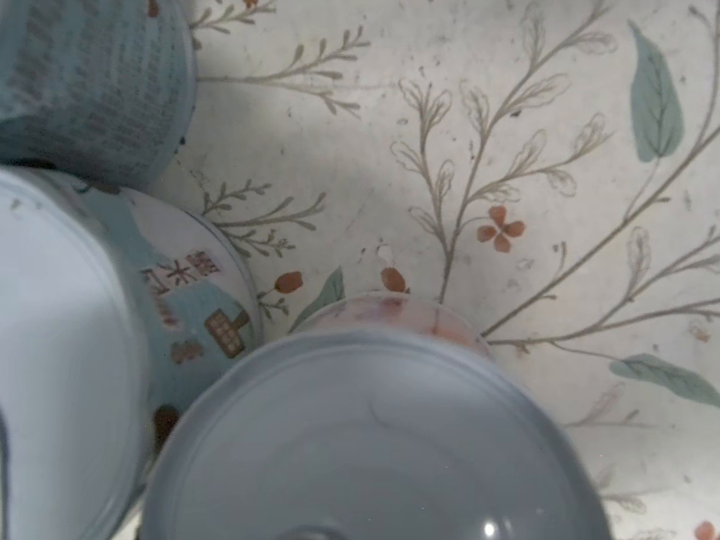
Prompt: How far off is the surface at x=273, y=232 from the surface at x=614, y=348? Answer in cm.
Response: 10.3 centimeters

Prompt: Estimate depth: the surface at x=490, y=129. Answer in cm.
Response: 12.2 centimeters, roughly.

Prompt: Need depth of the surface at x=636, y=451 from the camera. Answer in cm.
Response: Somewhere near 12.0 centimeters.

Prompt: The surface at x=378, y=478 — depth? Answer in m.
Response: It's roughly 0.068 meters from the lens.

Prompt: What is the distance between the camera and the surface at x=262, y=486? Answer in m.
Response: Estimated at 0.069 meters.

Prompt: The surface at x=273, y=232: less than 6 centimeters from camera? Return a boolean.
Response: False

